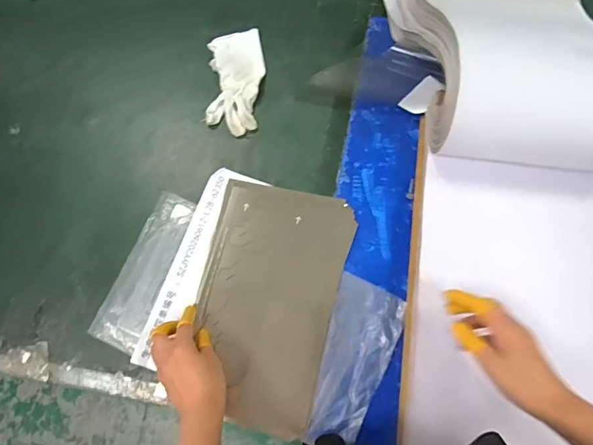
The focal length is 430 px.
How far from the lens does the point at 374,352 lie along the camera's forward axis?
0.574 m

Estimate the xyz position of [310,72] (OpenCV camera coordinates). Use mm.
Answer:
(22, -238, 674)

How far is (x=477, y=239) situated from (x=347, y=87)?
29.8 centimetres

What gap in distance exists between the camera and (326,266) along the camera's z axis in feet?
1.988

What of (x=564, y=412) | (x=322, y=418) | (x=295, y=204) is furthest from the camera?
(x=295, y=204)

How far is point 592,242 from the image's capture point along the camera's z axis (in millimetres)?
568

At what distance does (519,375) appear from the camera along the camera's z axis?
1.396 feet

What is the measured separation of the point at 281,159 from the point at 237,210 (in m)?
0.103

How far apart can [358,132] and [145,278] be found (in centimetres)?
38.1

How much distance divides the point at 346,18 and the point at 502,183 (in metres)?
0.364

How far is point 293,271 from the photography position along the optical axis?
1.973 feet

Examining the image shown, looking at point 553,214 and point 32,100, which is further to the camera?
point 32,100

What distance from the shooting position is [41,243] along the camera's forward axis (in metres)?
0.621

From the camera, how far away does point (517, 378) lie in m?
0.425

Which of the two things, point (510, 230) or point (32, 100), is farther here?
point (32, 100)

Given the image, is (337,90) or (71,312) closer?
(71,312)

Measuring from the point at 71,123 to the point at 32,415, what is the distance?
3.586ft

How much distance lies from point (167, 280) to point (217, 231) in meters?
0.097

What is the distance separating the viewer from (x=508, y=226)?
0.588 metres

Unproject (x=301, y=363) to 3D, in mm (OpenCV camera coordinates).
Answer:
(6, 187, 577)

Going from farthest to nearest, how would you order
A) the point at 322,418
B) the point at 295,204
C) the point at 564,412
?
the point at 295,204 > the point at 322,418 > the point at 564,412

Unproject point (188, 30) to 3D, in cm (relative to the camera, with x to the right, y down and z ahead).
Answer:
(-18.0, -31.8, 69.8)

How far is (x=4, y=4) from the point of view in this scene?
2.254 ft
